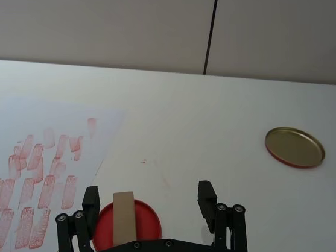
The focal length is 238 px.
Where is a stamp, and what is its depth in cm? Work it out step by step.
Position in the image: (123, 218)
Edges: (113, 219), (134, 218)
Size in pixels = √((134 − 113)² + (219 − 218)²) = 21 px
True size ≈ 1.9 cm
Depth = focal length × true size / size in pixels = 238 × 1.9 / 21 = 21.5 cm
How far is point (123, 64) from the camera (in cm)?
44.7
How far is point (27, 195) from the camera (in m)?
0.27
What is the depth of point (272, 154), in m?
0.29
